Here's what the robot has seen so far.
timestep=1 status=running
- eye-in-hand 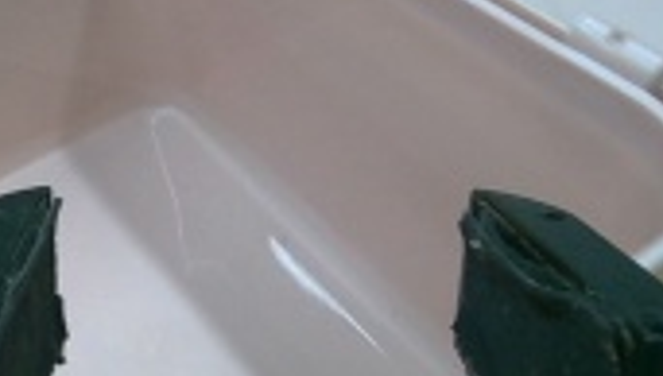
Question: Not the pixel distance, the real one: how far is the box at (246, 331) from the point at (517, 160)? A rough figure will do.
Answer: Approx. 12 centimetres

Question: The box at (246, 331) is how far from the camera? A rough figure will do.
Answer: Approx. 28 centimetres

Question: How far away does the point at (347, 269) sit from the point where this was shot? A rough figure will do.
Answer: Approx. 29 centimetres

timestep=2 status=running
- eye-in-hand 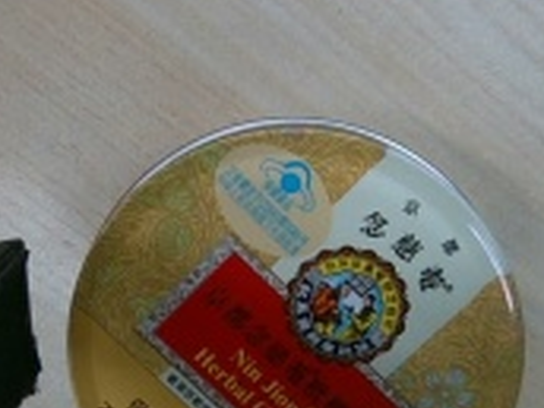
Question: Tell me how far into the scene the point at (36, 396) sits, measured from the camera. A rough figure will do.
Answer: Approx. 13 centimetres

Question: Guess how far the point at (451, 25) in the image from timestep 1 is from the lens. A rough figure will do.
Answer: Approx. 20 centimetres

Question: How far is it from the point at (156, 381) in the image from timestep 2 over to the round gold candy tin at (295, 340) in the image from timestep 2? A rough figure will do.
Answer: Approx. 2 centimetres

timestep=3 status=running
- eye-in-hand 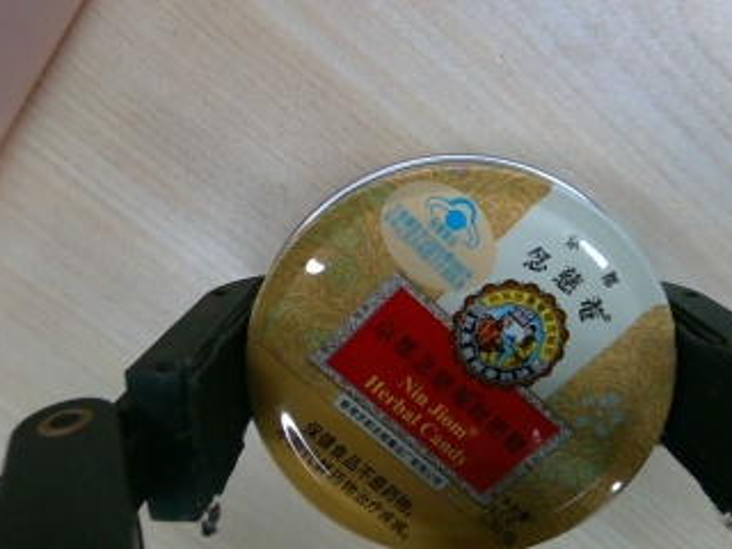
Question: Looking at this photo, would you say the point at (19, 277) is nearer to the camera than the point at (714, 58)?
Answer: No

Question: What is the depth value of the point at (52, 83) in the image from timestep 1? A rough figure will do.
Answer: Approx. 31 centimetres

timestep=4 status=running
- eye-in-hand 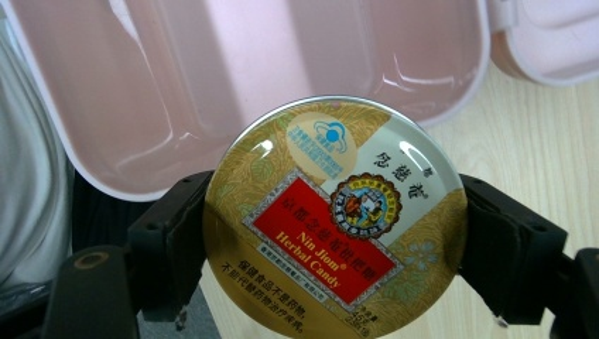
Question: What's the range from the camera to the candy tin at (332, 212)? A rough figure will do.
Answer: Approx. 7 centimetres

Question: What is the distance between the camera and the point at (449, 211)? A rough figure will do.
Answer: Approx. 7 centimetres

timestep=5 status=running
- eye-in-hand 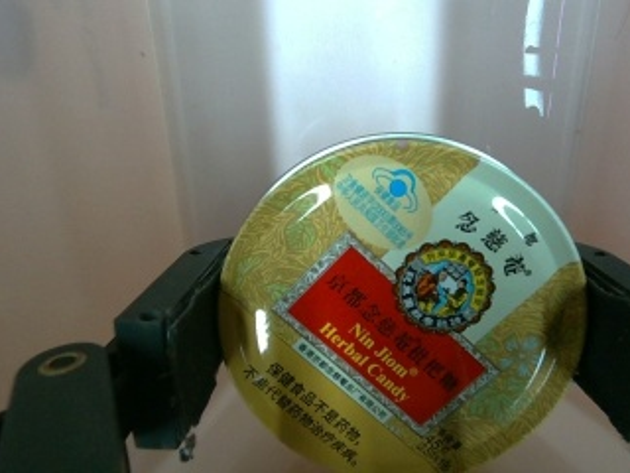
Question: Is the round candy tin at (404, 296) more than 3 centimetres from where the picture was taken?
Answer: Yes

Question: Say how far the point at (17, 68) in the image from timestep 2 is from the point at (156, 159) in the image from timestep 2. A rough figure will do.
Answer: Approx. 3 centimetres

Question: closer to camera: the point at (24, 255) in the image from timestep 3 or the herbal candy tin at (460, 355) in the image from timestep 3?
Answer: The herbal candy tin at (460, 355) in the image from timestep 3

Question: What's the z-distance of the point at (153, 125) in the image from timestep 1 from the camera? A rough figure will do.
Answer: Approx. 34 centimetres

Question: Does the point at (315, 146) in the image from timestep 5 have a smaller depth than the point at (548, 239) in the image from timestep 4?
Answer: No

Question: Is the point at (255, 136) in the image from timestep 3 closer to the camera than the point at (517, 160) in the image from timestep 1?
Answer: Yes

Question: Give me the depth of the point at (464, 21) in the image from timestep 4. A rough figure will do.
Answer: Approx. 11 centimetres

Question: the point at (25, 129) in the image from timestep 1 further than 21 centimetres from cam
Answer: Yes

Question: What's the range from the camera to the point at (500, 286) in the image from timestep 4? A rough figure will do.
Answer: Approx. 7 centimetres

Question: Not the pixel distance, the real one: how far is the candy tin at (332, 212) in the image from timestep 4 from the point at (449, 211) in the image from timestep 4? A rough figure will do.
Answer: Approx. 3 centimetres

